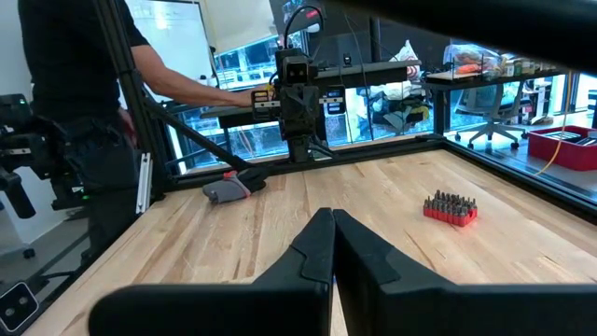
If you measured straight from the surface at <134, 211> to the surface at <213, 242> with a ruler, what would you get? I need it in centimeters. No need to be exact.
30 centimeters.
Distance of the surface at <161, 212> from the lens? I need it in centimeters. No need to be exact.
64 centimeters.
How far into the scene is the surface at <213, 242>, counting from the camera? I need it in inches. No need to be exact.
19 inches.
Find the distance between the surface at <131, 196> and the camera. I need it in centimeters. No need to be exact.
78 centimeters.
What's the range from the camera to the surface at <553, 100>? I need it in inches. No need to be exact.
129 inches.
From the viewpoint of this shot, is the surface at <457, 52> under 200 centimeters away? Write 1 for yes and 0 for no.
0
